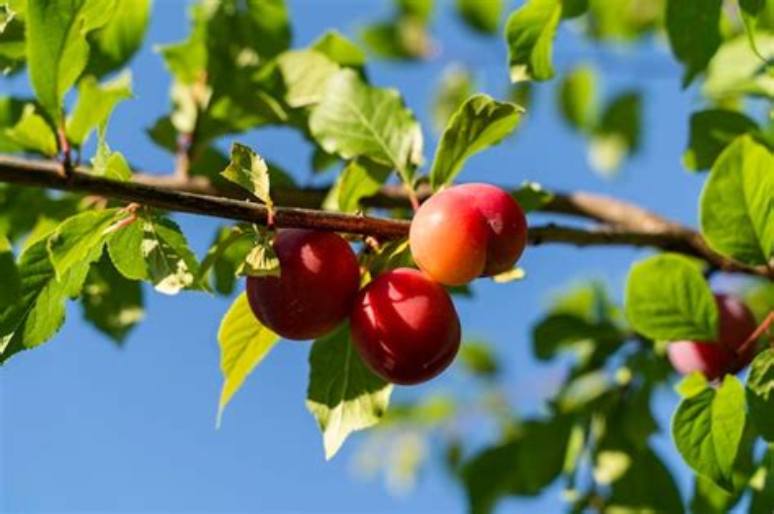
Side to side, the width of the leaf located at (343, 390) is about 0.03 meters.
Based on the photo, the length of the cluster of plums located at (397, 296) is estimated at 0.09 meters.
